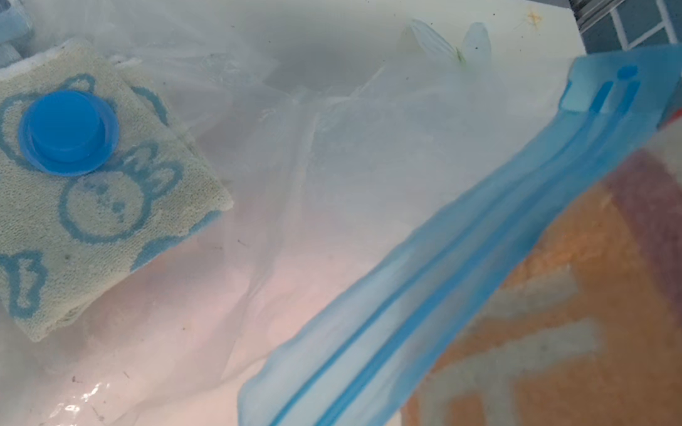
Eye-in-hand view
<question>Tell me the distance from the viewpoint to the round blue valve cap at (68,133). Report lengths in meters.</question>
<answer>Looks like 0.214 meters.</answer>
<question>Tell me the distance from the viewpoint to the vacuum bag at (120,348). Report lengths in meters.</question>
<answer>Looks like 0.218 meters.</answer>
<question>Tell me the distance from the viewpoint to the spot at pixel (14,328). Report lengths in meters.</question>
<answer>Looks like 0.192 meters.</answer>
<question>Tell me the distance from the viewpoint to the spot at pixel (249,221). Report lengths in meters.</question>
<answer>Looks like 0.291 meters.</answer>
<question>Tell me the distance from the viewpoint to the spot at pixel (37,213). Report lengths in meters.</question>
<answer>Looks like 0.201 meters.</answer>
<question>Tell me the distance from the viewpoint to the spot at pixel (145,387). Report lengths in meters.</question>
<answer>Looks like 0.218 meters.</answer>
